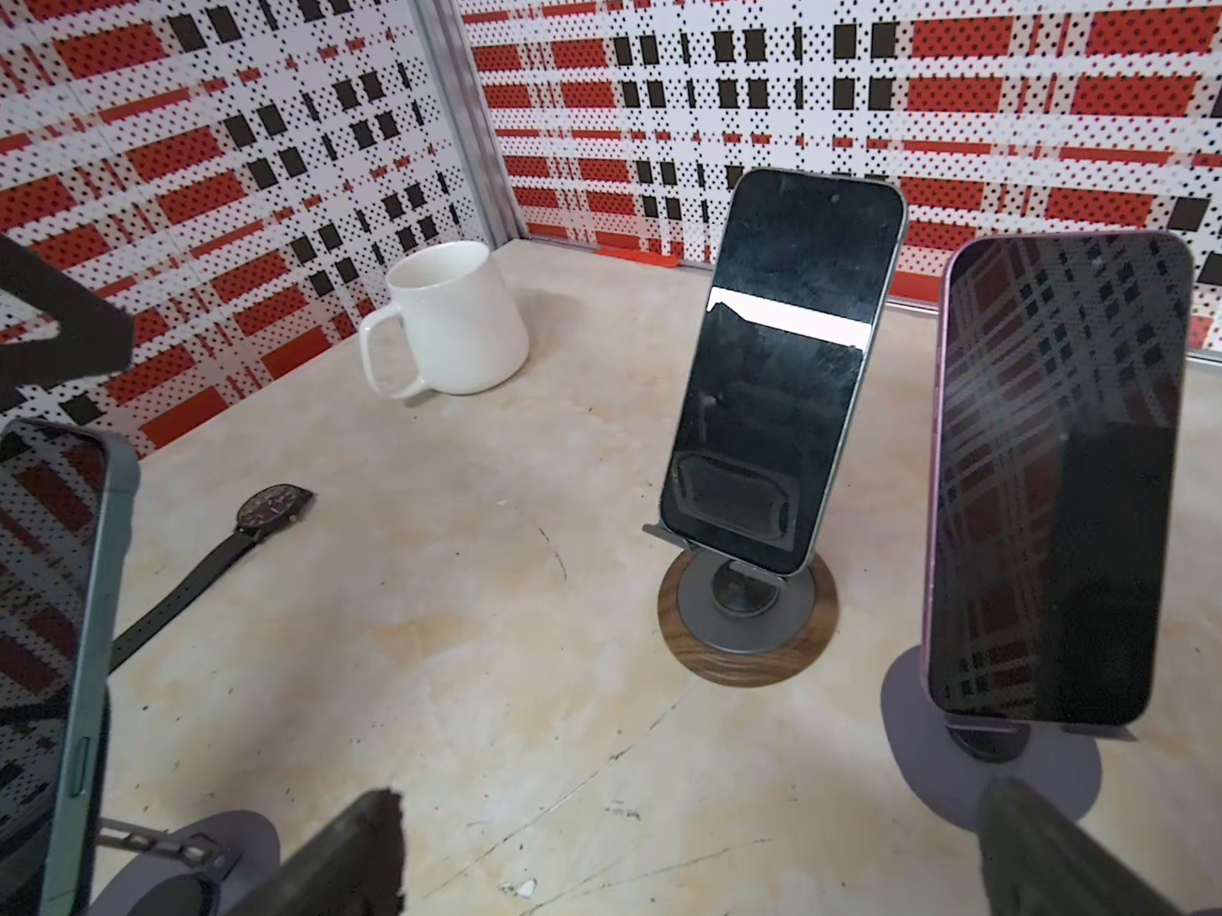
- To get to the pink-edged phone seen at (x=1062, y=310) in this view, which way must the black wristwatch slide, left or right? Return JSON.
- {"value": "right"}
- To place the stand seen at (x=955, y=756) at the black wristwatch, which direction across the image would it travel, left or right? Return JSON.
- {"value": "left"}
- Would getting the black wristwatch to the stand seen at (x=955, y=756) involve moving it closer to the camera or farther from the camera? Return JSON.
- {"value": "closer"}
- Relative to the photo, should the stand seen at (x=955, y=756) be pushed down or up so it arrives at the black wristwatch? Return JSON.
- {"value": "up"}
